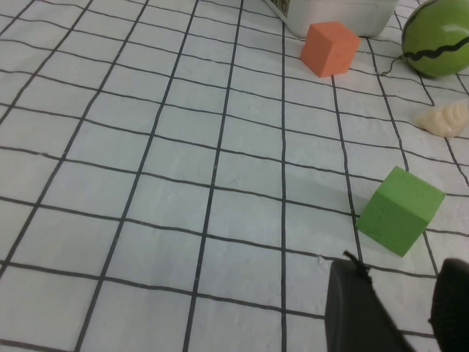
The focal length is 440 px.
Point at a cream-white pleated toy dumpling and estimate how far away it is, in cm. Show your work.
Pixel: (445, 119)
Edge pixels: (439, 106), (446, 137)
Apparent span = sqrt((446 - 439)^2 + (137 - 106)^2) = 32 px
True span ≈ 2.7 cm
Depth = focal length * true span / apparent span = 440 * 2.7 / 32 = 37.1 cm
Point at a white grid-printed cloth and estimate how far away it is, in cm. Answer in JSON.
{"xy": [150, 170], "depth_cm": 29.0}
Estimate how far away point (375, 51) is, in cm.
48.0
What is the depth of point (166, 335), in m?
0.21
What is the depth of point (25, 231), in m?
0.24
